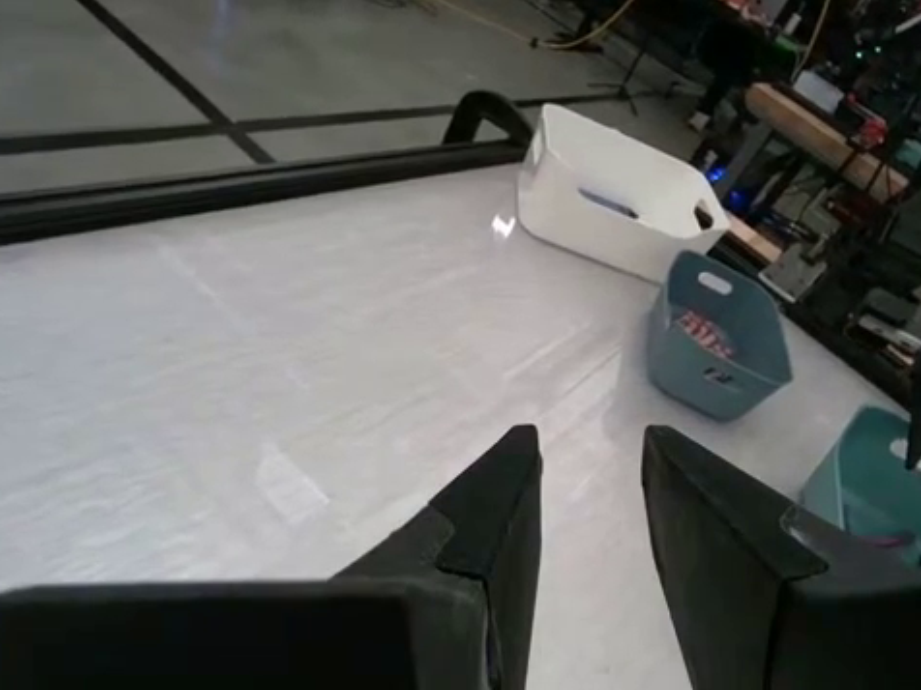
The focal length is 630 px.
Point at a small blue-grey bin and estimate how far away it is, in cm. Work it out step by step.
Position in the image: (714, 383)
Endpoints: (654, 309), (789, 377)
Span in pixels = √((789 - 654)² + (377 - 309)²) = 151 px
Actual span ≈ 12.2 cm
Distance = focal length × actual span / span in pixels = 630 × 12.2 / 151 = 50.9 cm
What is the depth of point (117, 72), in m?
1.830
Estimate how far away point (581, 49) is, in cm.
388.6
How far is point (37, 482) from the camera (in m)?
0.263
